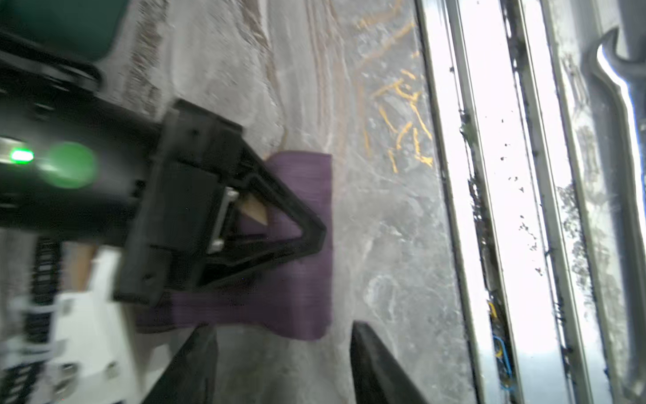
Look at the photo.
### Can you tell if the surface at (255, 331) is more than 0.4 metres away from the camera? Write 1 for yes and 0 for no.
0

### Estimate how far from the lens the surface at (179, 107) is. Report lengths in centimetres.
about 9.2 centimetres

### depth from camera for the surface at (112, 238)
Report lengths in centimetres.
about 10.9 centimetres

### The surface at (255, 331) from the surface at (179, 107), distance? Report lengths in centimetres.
about 16.1 centimetres

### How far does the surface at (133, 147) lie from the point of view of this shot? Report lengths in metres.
about 0.103 metres

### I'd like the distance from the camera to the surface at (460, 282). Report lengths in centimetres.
about 18.6 centimetres

